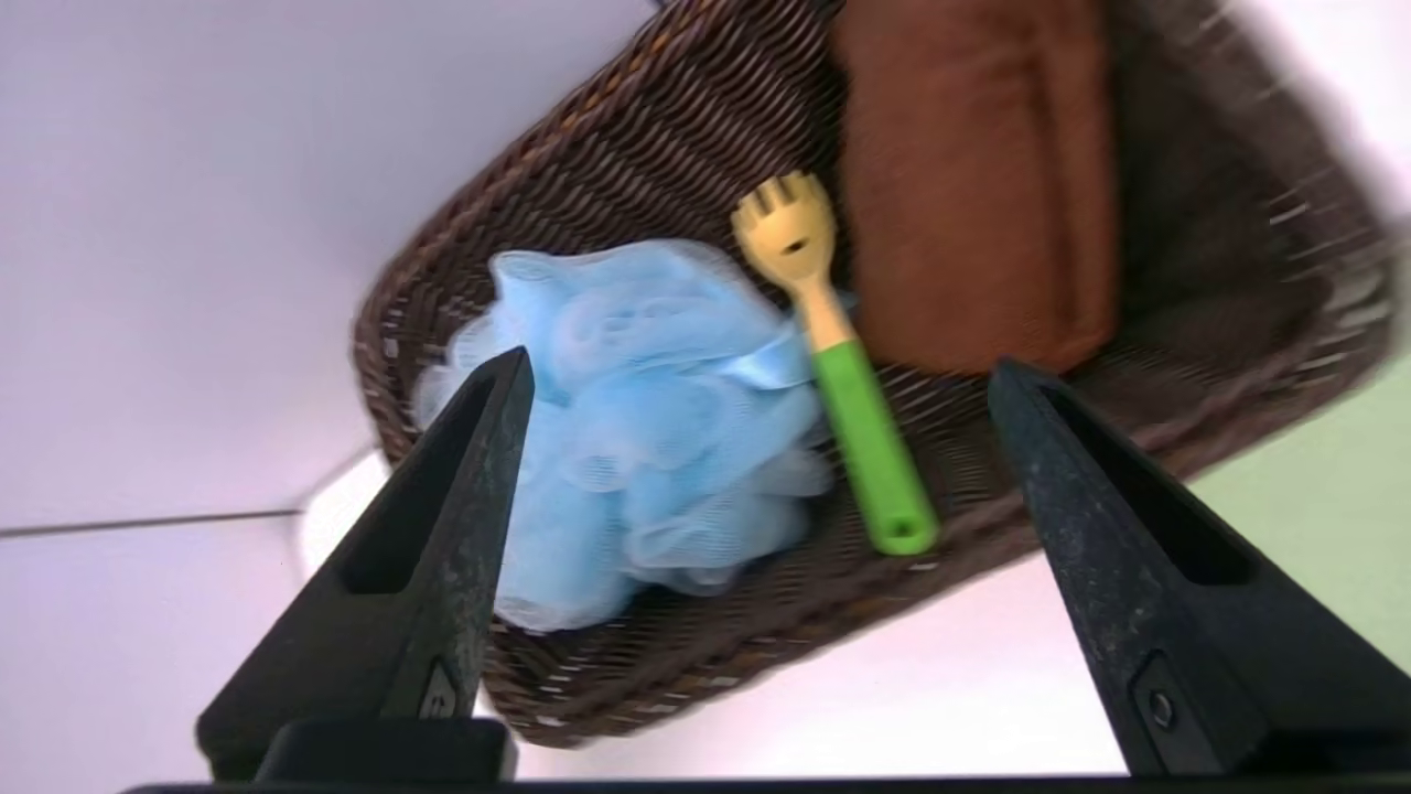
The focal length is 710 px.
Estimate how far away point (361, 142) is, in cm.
24.4
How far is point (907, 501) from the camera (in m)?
0.195
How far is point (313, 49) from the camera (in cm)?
20.9
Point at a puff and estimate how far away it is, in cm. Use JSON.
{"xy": [649, 420], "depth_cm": 22.6}
